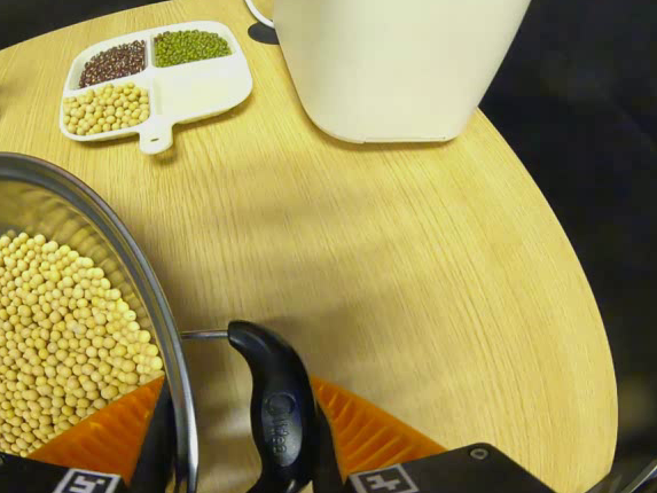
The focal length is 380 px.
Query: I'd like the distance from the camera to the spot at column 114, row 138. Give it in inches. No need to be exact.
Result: approximately 9 in
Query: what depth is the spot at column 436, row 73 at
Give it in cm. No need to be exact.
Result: approximately 20 cm
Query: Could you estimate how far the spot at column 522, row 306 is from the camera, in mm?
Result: approximately 236 mm
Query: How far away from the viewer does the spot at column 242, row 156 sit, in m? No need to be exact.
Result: approximately 0.24 m
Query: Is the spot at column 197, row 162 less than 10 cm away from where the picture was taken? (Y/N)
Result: N
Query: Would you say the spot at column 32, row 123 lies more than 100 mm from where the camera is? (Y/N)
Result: Y
